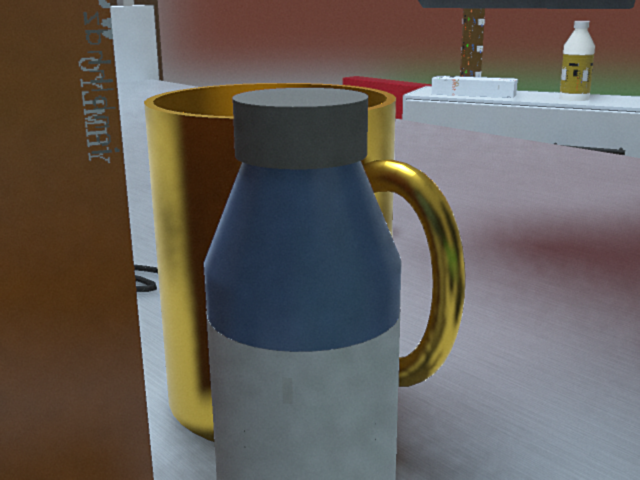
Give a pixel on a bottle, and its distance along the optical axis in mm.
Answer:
[303,297], 156 mm

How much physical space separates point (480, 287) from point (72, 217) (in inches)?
10.42

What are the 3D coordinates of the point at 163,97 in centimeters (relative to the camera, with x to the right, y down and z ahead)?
(-5.6, -5.1, 26.7)

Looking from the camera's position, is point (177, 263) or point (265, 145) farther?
point (177, 263)

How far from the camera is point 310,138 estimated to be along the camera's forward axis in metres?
0.154

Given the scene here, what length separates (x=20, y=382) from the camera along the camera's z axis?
0.173 m

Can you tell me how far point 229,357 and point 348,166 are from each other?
50mm

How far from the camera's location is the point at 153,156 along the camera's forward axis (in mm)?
244

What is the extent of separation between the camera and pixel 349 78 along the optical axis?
363.5cm

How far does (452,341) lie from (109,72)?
0.130 m

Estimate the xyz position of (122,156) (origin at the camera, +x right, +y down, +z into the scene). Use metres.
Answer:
(-0.044, -0.019, 0.167)

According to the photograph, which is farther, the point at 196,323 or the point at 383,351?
the point at 196,323

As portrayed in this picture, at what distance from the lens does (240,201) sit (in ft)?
0.538

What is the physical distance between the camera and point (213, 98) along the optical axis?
0.951 feet

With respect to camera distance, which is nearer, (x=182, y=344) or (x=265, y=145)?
(x=265, y=145)

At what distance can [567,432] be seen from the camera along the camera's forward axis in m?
0.263

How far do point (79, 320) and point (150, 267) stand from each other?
241 millimetres

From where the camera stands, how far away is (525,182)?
23.51 inches
